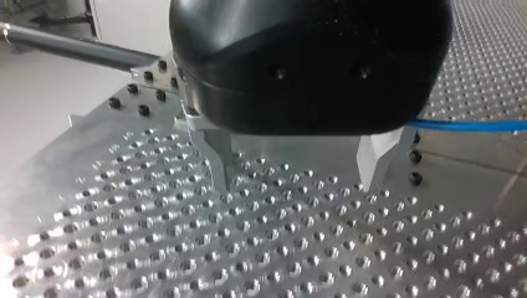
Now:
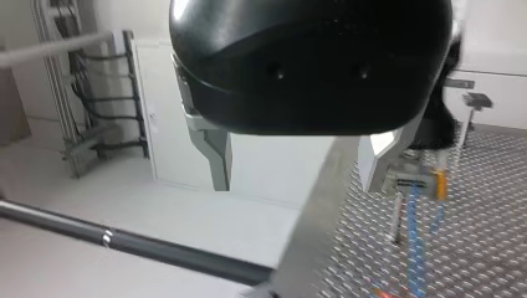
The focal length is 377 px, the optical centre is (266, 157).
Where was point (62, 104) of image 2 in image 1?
out of view
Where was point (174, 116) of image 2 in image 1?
out of view
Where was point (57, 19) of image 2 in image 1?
out of view
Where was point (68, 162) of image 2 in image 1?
hidden
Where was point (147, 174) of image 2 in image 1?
hidden
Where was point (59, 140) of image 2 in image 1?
out of view
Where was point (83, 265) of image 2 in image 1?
[26, 132]
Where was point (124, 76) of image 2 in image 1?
out of view
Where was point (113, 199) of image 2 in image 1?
[58, 74]
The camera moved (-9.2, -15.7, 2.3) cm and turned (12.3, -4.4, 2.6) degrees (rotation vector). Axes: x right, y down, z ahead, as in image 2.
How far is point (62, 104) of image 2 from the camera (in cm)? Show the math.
In image 1: out of view, so can't triangulate
Estimated depth ≈ 188.0 cm
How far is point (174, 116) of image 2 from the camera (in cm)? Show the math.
In image 1: out of view, so can't triangulate
Estimated depth ≈ 171.0 cm
